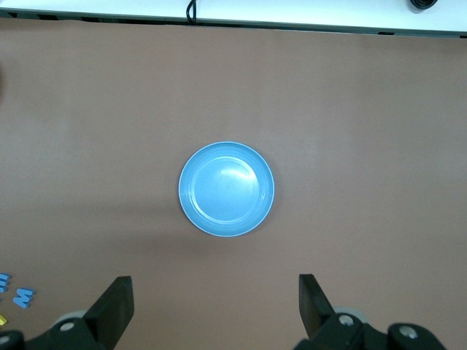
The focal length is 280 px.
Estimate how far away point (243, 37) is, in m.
0.609
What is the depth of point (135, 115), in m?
0.606
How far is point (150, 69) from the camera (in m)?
0.607
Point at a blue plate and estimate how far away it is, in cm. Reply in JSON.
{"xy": [225, 189], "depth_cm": 60.2}
